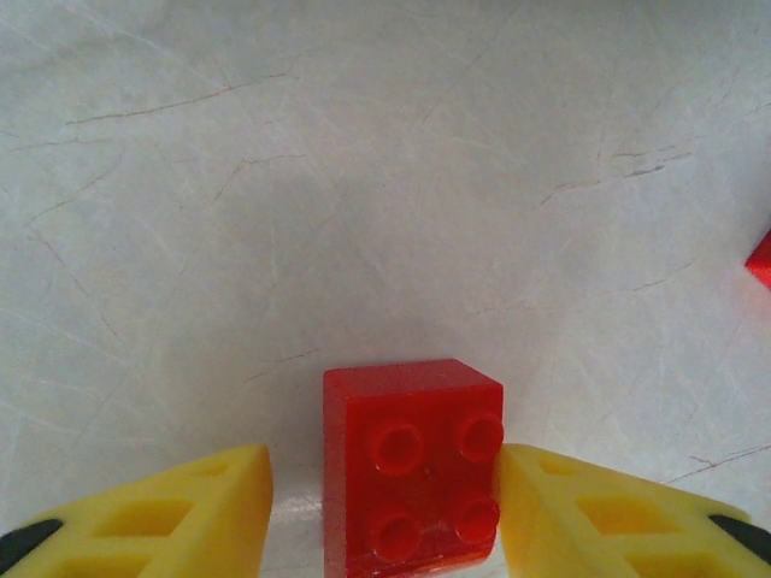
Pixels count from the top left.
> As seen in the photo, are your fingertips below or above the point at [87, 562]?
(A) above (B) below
(A) above
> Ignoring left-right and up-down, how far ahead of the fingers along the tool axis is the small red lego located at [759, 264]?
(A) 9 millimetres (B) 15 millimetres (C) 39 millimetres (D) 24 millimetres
(C) 39 millimetres
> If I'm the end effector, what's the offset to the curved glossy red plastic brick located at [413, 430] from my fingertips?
Right: 5 millimetres, up: 15 millimetres, back: 5 millimetres
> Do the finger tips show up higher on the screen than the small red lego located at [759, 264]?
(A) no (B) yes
(A) no
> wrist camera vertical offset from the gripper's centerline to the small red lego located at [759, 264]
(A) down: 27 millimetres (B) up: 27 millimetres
(B) up: 27 millimetres
